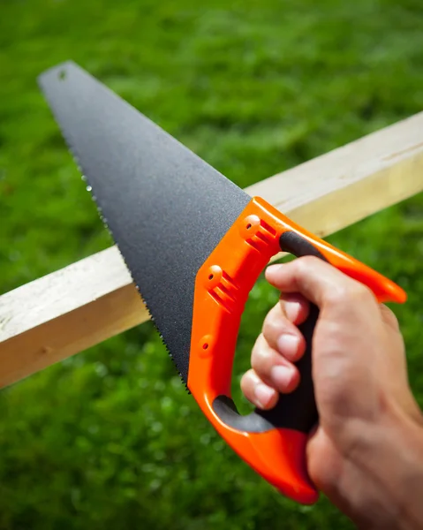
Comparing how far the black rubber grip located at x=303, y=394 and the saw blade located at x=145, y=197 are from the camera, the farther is the saw blade.
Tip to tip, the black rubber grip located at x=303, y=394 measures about 11 cm.
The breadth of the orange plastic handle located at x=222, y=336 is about 13 cm.
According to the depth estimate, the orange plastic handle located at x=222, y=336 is 52 cm from the camera.
